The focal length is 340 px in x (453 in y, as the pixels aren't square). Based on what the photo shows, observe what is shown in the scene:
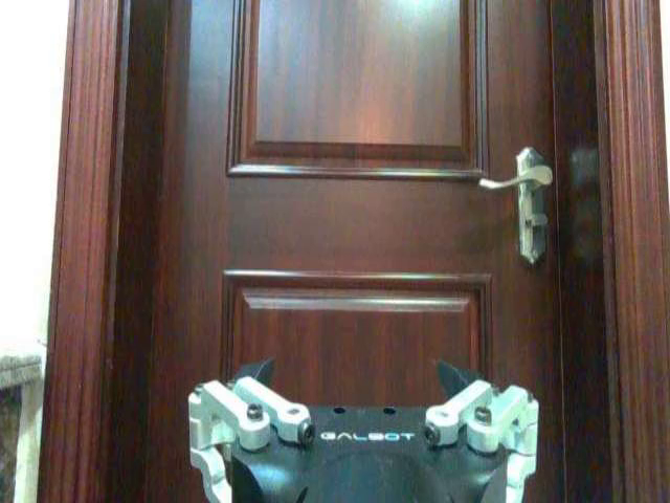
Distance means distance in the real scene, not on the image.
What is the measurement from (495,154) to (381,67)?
0.224 m

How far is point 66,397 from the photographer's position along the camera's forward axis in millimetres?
442

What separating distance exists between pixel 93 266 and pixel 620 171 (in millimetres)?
722

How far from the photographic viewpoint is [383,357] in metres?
0.560

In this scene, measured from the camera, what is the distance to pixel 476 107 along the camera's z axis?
587 millimetres

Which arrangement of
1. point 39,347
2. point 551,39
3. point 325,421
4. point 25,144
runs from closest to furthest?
point 325,421, point 39,347, point 25,144, point 551,39

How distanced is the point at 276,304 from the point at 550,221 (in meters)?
0.464

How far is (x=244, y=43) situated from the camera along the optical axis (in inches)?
23.12

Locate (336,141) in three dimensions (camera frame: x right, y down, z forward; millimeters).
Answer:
(-6, -145, 580)

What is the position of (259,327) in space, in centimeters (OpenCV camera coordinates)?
(-13.3, 8.7, 56.0)

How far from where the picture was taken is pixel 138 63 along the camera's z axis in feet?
1.664

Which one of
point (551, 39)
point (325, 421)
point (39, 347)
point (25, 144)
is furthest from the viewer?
point (551, 39)

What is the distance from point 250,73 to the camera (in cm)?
58.4

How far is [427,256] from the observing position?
57.0cm

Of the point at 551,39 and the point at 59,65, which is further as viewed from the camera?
the point at 551,39

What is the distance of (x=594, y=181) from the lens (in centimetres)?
50.0

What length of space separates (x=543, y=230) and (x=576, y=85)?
0.570 ft

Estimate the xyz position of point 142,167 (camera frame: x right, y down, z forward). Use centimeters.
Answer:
(-30.1, -10.2, 52.0)

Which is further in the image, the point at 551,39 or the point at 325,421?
the point at 551,39

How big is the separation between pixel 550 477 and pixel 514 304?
21.1cm

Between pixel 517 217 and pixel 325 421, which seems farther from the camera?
pixel 517 217

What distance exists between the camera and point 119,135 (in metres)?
0.476

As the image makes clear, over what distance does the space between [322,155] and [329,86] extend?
0.092 meters
